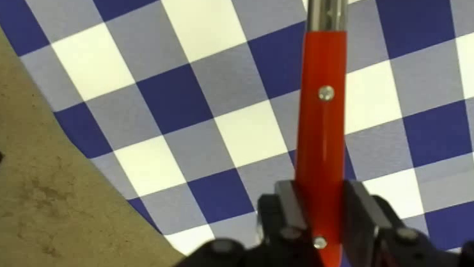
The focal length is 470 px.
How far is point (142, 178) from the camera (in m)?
0.364
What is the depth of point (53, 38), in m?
0.312
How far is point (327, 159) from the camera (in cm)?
15.6
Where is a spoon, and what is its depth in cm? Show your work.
Location: (323, 116)
Opposite edges: (299, 99), (344, 100)
Size in pixels = sqrt((344 - 299)**2 + (100 - 99)**2) = 45 px
Physical size ~ 1.5 cm
Depth = focal length * physical size / size in pixels = 470 * 1.5 / 45 = 15.7 cm
